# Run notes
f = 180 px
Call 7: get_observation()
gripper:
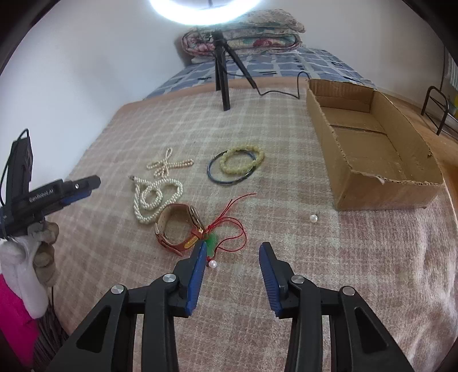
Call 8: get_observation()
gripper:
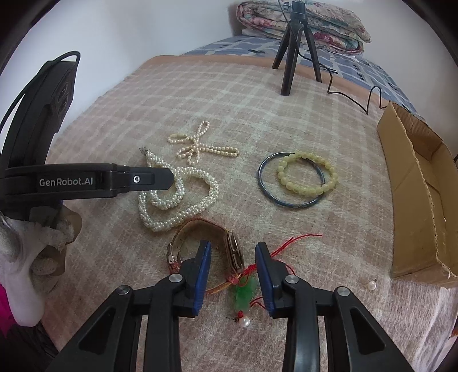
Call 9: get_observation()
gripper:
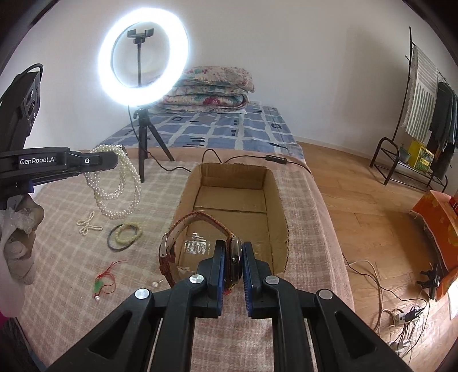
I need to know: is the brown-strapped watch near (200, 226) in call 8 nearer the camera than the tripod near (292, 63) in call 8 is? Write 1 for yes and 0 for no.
1

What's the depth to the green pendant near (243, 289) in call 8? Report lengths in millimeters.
122 mm

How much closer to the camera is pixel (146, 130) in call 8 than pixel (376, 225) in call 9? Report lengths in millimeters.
561 mm

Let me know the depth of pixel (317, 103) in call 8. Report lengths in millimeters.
238 mm

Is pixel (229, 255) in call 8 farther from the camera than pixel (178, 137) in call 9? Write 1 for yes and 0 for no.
0

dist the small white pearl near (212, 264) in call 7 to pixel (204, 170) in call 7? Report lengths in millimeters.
138 mm

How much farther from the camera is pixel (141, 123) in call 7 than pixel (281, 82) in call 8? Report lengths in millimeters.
138 mm

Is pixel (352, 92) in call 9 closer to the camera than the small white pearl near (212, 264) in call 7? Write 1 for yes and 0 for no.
0

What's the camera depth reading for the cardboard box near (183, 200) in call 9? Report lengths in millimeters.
309 mm

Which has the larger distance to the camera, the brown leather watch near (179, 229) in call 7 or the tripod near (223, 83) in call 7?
the tripod

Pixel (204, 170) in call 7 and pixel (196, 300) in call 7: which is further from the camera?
pixel (204, 170) in call 7

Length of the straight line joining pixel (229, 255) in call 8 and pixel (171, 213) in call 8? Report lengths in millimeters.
72 mm

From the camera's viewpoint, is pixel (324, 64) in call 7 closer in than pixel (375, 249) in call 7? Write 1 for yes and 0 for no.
0

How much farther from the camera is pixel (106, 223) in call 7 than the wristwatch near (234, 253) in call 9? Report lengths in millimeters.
132 mm

